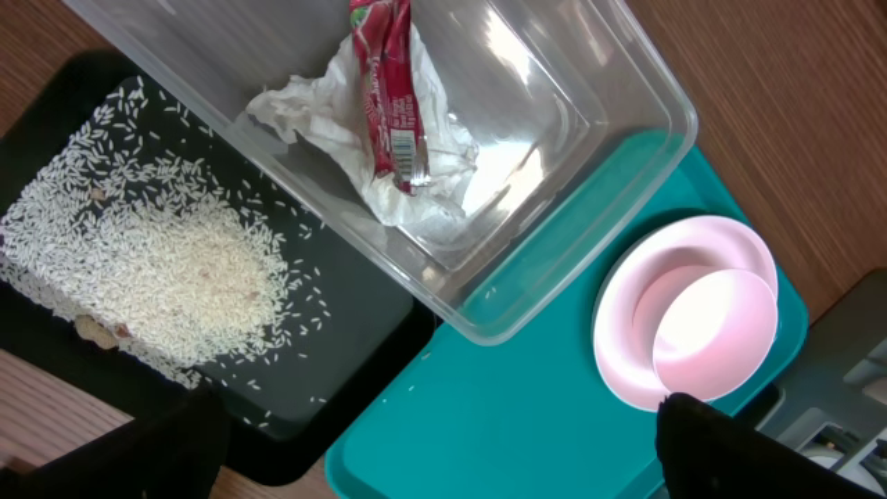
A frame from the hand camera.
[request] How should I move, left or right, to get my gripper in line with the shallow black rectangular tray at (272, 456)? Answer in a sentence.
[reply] In the photo, the shallow black rectangular tray at (272, 456) is found to the left of the gripper.
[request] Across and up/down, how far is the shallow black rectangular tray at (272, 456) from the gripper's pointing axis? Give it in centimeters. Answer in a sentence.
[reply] To center the shallow black rectangular tray at (272, 456) on the tool axis, the gripper moves 13.8 cm to the left and 23.2 cm down.
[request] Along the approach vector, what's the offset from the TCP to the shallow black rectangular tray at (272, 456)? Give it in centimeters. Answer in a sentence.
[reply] To be level with the shallow black rectangular tray at (272, 456), the gripper must still advance 17.7 cm.
